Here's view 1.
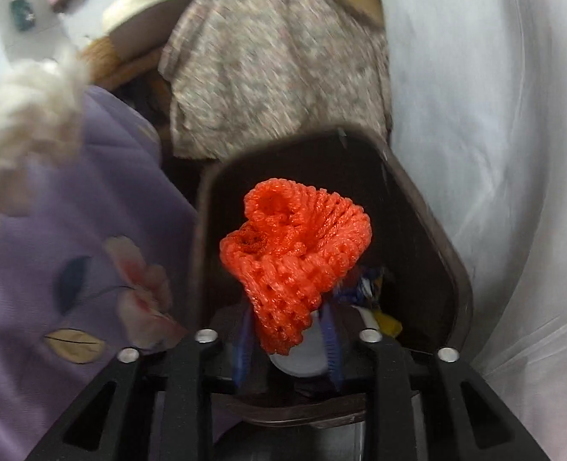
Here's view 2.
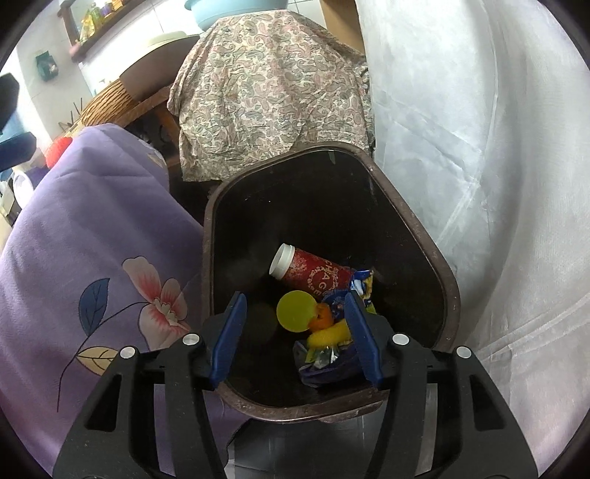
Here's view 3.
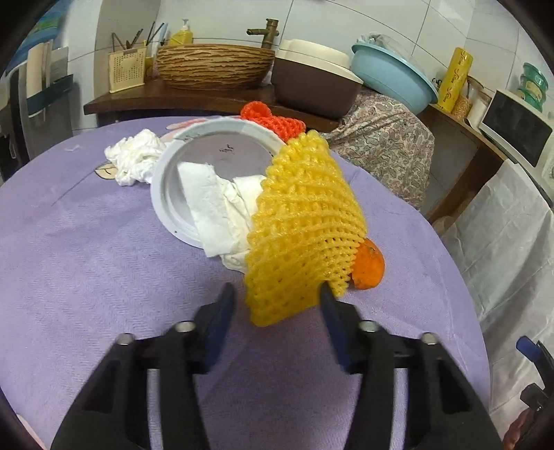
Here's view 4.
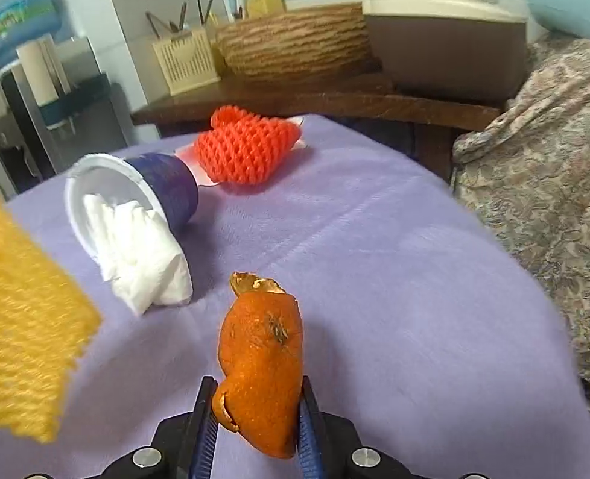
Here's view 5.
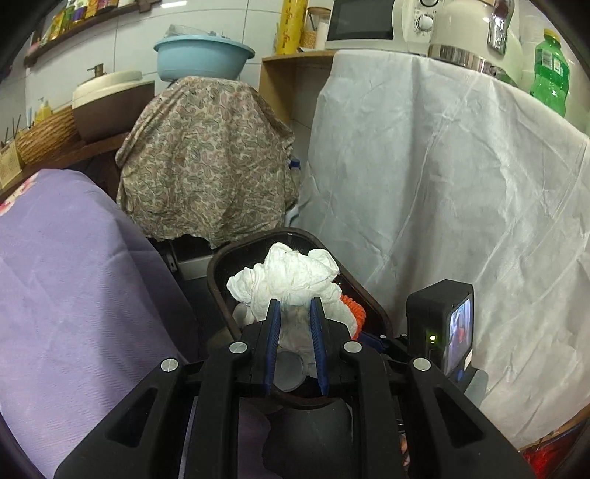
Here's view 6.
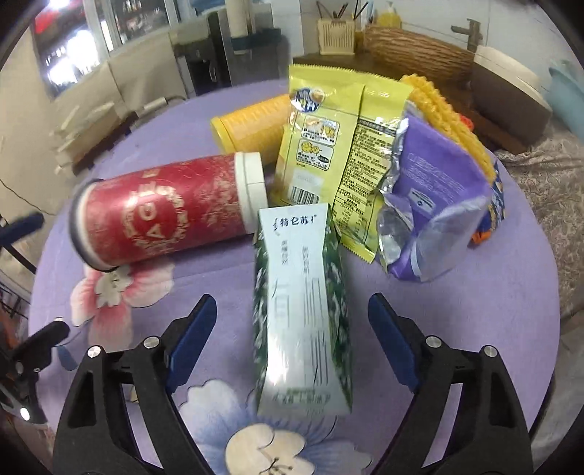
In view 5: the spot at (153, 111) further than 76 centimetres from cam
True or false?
False.
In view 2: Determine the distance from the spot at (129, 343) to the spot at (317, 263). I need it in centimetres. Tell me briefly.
Approximately 30.5 centimetres.
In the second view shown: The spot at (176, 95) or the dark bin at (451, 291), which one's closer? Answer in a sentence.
The dark bin at (451, 291) sits closer.
